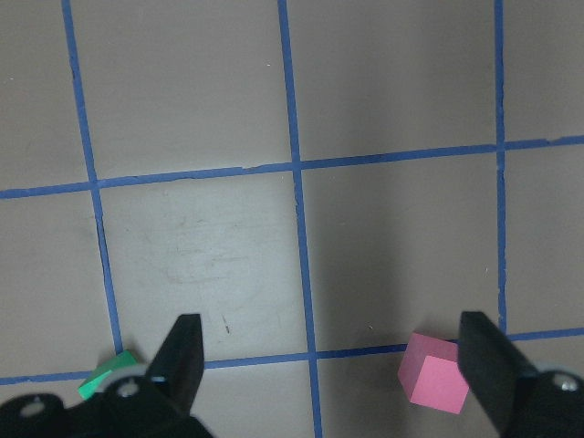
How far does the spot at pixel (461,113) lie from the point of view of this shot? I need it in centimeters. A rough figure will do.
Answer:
50 centimeters
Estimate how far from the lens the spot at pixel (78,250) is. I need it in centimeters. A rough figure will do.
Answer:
52 centimeters
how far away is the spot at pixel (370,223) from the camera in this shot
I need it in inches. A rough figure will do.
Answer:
20 inches
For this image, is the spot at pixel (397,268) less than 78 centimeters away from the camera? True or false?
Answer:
true
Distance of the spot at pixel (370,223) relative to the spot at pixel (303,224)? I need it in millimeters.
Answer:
82 millimeters
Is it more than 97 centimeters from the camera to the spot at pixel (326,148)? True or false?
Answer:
false
